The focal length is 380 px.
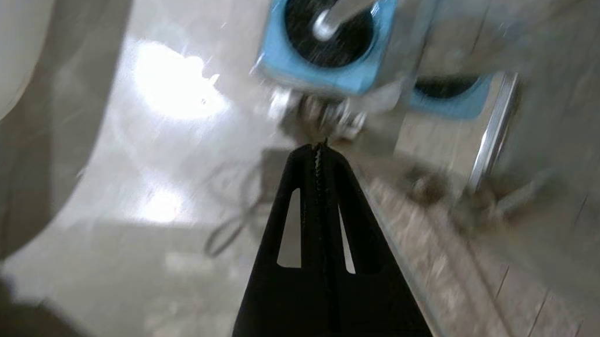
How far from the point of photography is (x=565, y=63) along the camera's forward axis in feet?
1.737

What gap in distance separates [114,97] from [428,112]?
38.1 cm

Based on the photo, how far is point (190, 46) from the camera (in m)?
0.467

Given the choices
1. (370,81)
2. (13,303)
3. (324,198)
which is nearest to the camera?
(324,198)

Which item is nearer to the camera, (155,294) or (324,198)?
(324,198)

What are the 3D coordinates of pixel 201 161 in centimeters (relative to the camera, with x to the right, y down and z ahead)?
(-13.3, -1.0, 50.0)

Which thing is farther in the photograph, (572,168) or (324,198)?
(572,168)

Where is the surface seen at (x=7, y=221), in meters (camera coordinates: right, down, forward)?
(-0.396, 0.072, 0.482)

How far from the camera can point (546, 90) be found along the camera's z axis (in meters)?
0.530

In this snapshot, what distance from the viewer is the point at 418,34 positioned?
48.7cm

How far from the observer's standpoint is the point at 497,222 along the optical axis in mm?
193

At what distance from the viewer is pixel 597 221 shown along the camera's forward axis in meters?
0.583

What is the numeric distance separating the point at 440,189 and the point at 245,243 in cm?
35.2

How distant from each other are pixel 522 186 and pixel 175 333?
52.1cm

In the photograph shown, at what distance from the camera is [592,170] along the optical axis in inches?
22.22

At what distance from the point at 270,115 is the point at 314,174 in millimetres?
401

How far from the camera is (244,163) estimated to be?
0.513 metres
